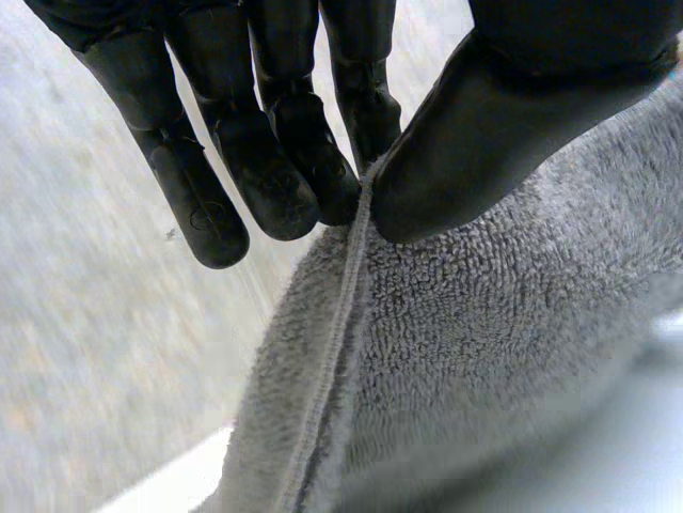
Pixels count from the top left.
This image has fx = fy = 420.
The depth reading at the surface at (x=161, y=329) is 54.8 cm.
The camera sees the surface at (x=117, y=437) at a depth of 51.1 cm.
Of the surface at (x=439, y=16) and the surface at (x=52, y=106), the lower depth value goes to the surface at (x=52, y=106).
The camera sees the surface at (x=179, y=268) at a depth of 56.8 cm.
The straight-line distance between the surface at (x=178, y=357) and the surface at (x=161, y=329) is 4.3 cm.
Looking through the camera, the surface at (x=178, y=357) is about 55.5 cm away.
